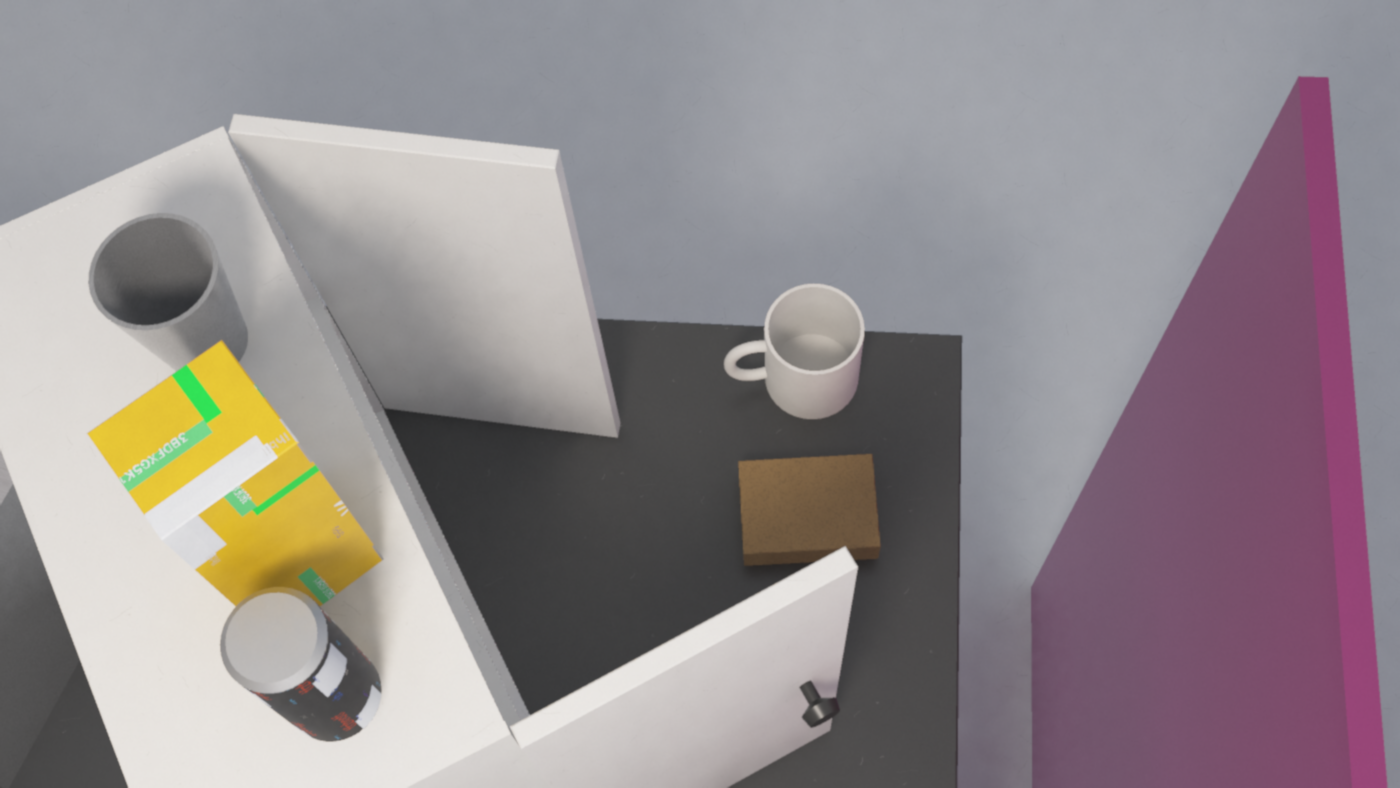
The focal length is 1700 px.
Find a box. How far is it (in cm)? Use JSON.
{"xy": [808, 509], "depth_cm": 145.2}
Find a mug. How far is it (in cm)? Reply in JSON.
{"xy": [809, 344], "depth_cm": 154.5}
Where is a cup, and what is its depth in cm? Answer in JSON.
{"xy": [165, 286], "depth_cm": 101.3}
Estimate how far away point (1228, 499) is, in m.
1.28
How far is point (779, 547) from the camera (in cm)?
144.1
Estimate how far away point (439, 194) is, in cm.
113.1
